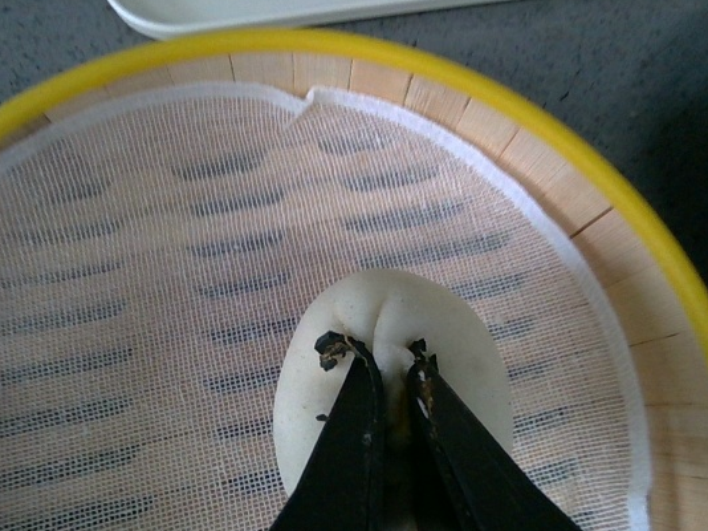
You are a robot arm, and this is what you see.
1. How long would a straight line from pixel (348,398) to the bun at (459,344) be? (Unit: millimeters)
30
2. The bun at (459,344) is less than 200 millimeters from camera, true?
Yes.
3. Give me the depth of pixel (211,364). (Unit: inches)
6.0
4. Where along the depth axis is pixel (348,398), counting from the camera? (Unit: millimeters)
80
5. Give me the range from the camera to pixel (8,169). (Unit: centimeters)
14.0
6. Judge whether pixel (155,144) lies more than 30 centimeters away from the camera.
No.
